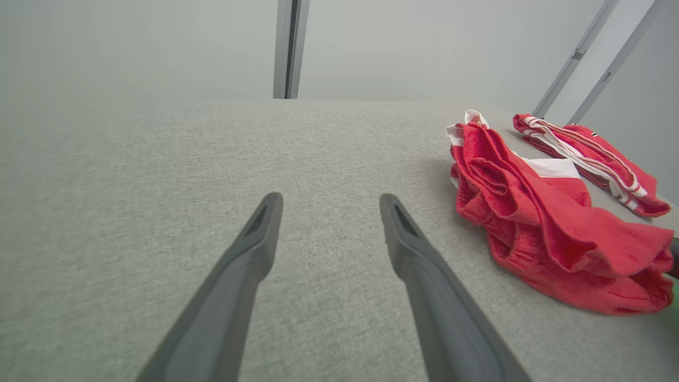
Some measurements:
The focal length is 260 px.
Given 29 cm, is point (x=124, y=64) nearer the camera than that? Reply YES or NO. NO
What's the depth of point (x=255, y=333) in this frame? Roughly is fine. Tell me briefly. It's 12 cm away.
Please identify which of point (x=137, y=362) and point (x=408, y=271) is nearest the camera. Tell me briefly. Point (x=408, y=271) is closer to the camera.
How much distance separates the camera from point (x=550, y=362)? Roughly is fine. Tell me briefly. Close to 13 cm.
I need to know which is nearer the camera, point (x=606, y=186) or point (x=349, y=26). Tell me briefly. Pretty sure it's point (x=606, y=186).
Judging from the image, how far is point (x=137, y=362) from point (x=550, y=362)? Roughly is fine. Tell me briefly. It comes to 20 cm.
